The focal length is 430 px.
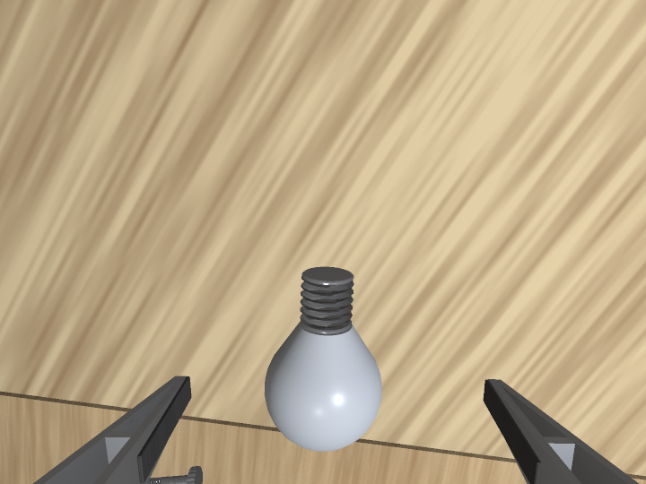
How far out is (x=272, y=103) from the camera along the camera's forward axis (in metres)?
0.143

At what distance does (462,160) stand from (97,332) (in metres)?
0.147

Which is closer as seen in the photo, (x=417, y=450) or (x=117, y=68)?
(x=117, y=68)

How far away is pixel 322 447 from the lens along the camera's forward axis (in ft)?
0.430

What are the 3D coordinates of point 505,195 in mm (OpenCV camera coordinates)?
(62, -16, 148)

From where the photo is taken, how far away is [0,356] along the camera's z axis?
167 millimetres

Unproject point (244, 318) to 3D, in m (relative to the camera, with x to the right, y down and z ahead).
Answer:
(-0.029, 0.028, 0.161)

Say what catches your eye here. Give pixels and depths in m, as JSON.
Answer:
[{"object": "bolt", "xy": [187, 479], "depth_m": 0.165}, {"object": "bulb", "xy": [324, 369], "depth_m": 0.128}]

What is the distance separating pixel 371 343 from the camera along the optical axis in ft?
0.530

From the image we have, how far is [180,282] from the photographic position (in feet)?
0.519

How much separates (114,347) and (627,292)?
189 mm

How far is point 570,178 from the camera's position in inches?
5.75

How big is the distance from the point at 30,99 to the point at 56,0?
0.108 ft

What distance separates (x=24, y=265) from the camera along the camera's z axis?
15.9cm

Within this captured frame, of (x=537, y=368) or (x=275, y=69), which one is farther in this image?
(x=537, y=368)

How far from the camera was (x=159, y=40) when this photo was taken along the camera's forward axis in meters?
0.140

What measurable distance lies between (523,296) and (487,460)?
6.7 centimetres
